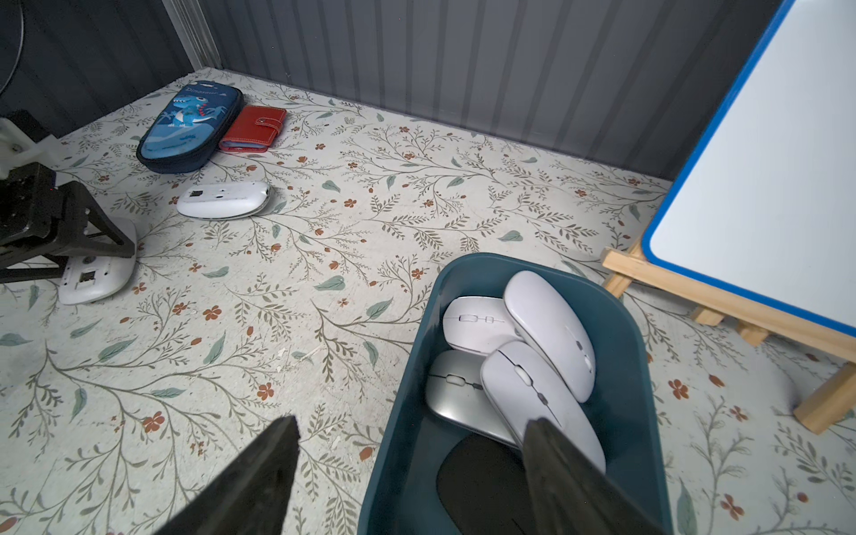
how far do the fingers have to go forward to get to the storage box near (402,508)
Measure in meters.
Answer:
0.058 meters
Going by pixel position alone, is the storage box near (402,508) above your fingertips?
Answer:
no
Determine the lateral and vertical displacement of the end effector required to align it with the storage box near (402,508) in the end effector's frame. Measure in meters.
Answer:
left by 0.010 meters, down by 0.158 meters
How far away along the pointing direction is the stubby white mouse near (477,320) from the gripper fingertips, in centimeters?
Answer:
16.6 centimeters
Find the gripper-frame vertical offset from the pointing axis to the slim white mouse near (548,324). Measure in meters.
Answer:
down by 0.064 meters
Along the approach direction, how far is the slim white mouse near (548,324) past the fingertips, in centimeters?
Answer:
13.7 centimeters
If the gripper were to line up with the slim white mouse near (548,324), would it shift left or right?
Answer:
right
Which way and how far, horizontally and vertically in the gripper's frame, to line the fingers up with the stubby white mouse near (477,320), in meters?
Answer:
right by 0.056 meters, down by 0.082 meters
